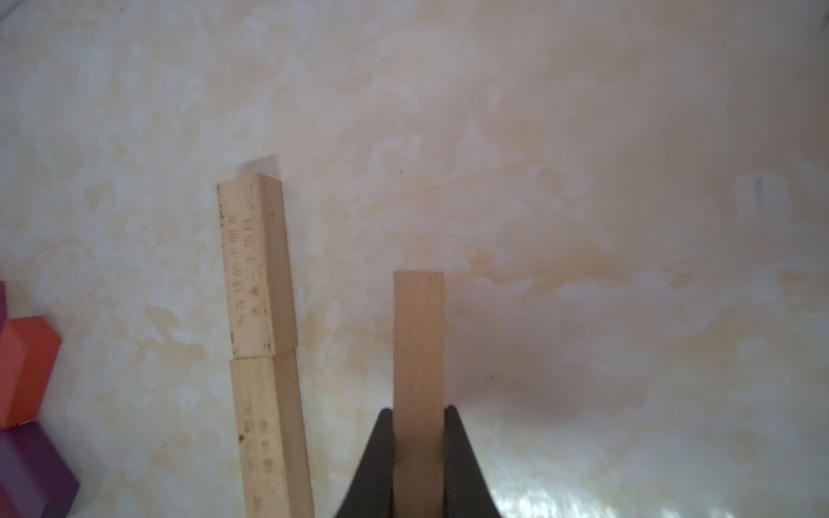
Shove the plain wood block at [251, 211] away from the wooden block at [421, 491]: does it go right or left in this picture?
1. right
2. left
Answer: 2
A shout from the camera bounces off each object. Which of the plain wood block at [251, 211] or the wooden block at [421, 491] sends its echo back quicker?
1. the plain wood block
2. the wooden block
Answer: 2
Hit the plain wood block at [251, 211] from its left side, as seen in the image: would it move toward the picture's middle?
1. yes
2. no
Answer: 1
